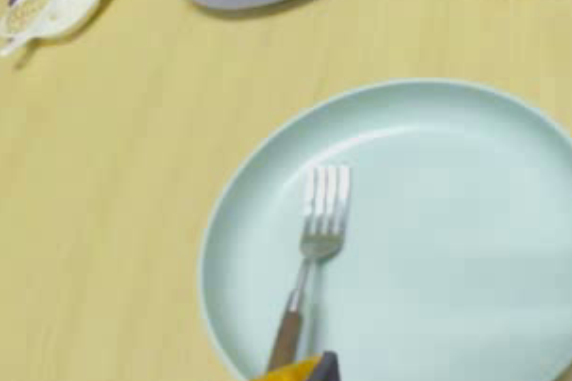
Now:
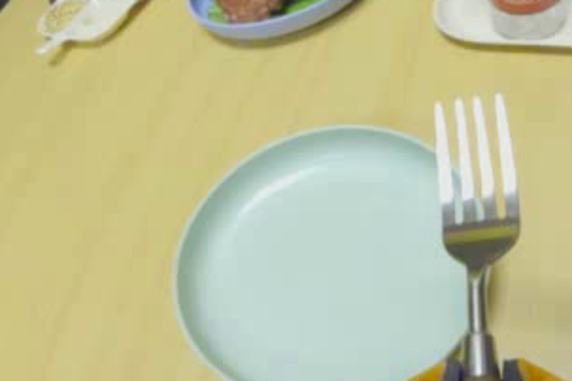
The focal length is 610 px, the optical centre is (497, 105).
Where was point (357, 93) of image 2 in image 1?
[390, 49]
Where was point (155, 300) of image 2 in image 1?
[177, 320]
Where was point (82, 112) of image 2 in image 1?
[58, 110]
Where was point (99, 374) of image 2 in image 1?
out of view
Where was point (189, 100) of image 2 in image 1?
[185, 81]
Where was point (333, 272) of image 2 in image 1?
[406, 257]
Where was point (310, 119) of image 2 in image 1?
[338, 84]
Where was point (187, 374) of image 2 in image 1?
out of view
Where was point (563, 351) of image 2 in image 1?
out of view
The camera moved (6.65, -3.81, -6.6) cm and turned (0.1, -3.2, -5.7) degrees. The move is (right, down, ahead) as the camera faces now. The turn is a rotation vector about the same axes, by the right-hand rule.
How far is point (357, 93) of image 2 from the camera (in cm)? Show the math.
In image 1: (390, 49)
Lens distortion: too large to triangulate
Depth by eye ≈ 48.2 cm
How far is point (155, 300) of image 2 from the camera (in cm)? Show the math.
In image 1: (177, 320)
Lens distortion: too large to triangulate
Depth by eye ≈ 35.9 cm
